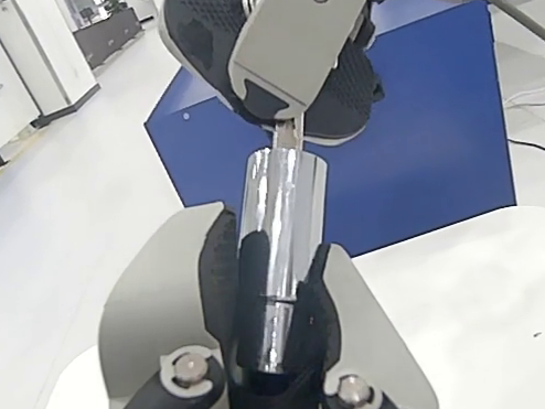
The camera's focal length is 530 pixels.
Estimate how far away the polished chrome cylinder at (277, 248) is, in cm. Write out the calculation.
Actual span ~ 1.7 cm
Edge pixels: (241, 246), (315, 252)
Span in pixels = sqrt((315 - 241)**2 + (252 - 246)**2) = 74 px
Depth = focal length * actual span / span in pixels = 530 * 1.7 / 74 = 12.2 cm
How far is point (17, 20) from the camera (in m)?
5.498
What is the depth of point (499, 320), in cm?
46.2
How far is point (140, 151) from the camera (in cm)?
370.4
